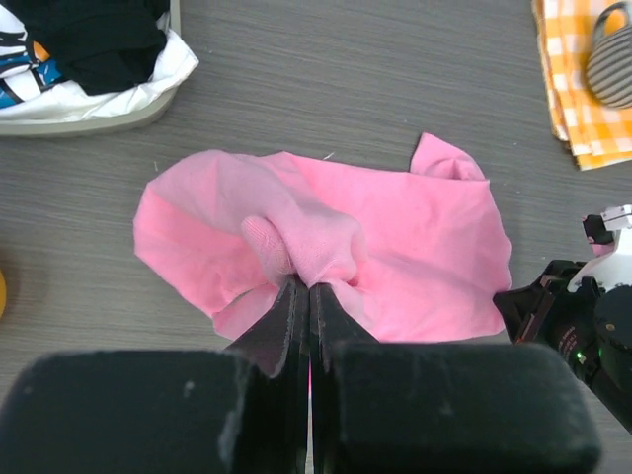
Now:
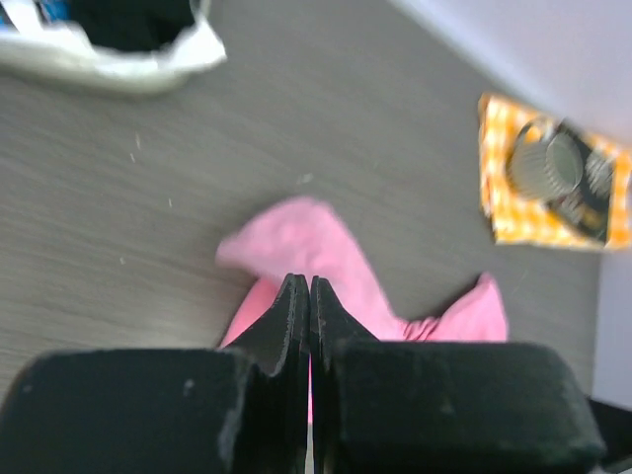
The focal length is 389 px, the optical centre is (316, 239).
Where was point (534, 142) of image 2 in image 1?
[619, 29]
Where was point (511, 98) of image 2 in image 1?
out of view
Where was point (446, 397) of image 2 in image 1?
on the gripper
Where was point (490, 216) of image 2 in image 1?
[567, 142]
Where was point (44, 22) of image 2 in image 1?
[42, 86]
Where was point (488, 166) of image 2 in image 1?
[556, 80]
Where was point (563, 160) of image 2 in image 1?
out of view
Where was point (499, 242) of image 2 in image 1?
[584, 171]
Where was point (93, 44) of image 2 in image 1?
[89, 93]
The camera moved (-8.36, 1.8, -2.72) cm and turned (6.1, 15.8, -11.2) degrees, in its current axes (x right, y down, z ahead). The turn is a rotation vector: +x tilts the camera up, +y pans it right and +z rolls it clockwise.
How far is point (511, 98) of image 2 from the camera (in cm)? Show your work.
Match in image 1: out of view, so can't triangulate
Depth by eye ~ 69.3 cm
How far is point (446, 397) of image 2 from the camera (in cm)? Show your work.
Match in image 1: it moves with the camera, so can't triangulate
Depth by eye ~ 3.2 cm
